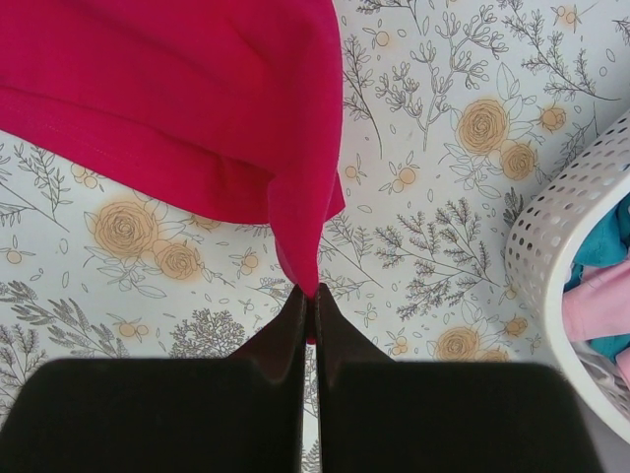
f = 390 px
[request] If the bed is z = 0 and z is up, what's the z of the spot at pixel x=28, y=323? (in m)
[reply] 0.000 meters
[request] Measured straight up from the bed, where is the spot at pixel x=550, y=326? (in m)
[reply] 0.089 meters
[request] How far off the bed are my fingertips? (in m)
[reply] 0.137 meters
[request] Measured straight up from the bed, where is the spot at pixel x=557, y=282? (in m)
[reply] 0.088 meters
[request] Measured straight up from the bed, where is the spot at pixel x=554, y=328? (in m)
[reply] 0.089 meters
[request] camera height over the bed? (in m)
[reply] 0.274 meters
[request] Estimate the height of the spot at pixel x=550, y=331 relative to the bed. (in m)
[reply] 0.089 meters
